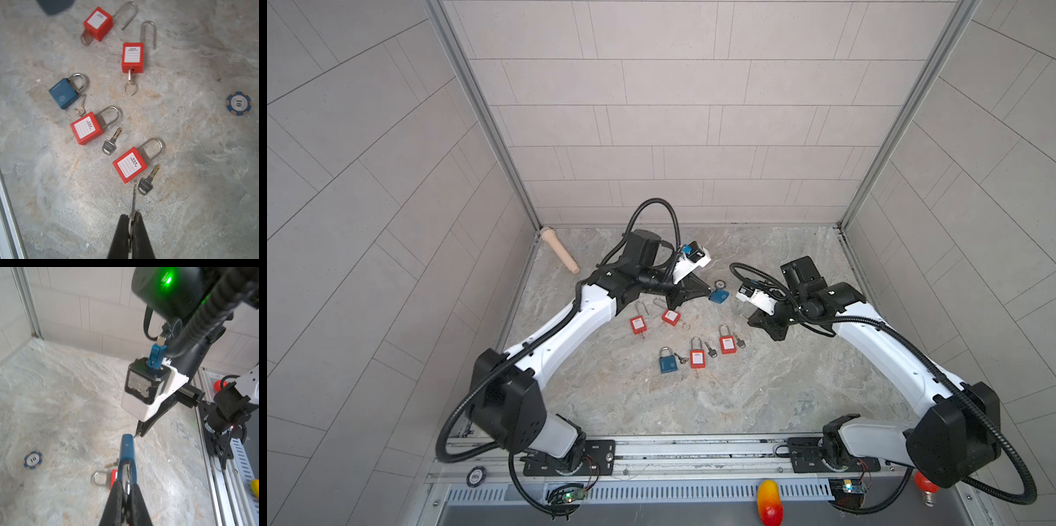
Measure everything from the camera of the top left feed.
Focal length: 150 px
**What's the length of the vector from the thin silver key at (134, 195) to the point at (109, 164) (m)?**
0.065 m.

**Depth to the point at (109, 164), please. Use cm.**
25.5 cm.

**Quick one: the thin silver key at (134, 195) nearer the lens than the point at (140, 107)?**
Yes.

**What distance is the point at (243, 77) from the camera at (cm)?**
27.2 cm.

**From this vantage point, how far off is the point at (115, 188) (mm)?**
245 mm.

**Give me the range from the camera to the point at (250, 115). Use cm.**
25.6 cm.

